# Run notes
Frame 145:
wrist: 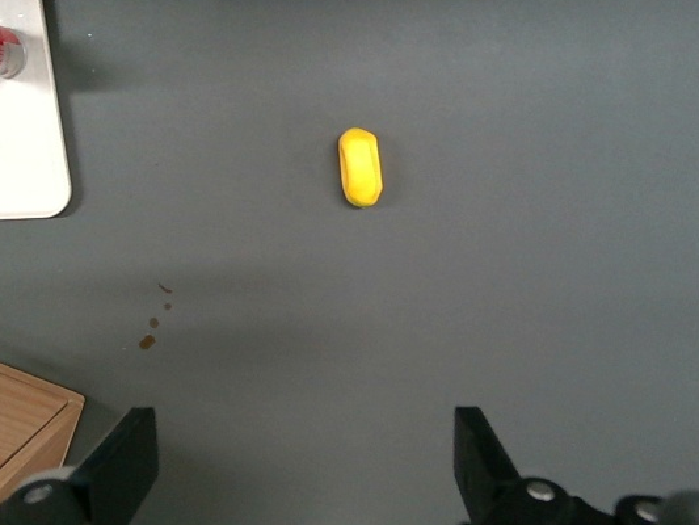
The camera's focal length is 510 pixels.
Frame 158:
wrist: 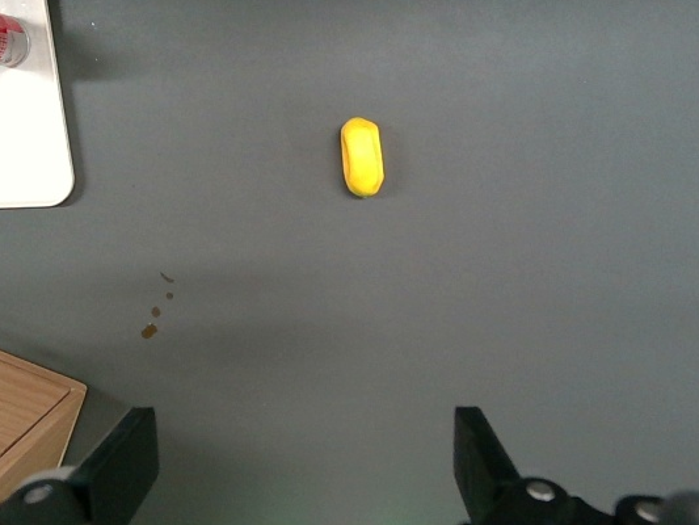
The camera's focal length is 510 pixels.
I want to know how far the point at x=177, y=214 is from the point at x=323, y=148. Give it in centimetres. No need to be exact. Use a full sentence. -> Taking depth into account, the point at x=177, y=214 and the point at x=323, y=148 are 18 cm apart.
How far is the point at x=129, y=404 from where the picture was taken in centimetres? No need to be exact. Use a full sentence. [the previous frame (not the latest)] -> In camera coordinates, the point at x=129, y=404 has a depth of 63 cm.
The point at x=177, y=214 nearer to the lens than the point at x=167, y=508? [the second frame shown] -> Yes
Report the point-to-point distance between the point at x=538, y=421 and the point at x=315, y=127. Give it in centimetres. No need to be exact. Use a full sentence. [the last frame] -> Measured point to point, the point at x=538, y=421 and the point at x=315, y=127 are 46 cm apart.
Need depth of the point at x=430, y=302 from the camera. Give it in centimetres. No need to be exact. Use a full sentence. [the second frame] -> The camera is separated from the point at x=430, y=302 by 61 cm.
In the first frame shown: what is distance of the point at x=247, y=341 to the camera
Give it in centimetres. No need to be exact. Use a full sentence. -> In camera coordinates, the point at x=247, y=341 has a depth of 61 cm.
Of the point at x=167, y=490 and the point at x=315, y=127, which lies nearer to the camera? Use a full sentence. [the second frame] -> For the point at x=167, y=490 versus the point at x=315, y=127, closer to the camera is the point at x=315, y=127.
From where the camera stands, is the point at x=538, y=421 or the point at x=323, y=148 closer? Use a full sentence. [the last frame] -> Looking at the point at x=538, y=421 and the point at x=323, y=148, the camera sits closer to the point at x=323, y=148.
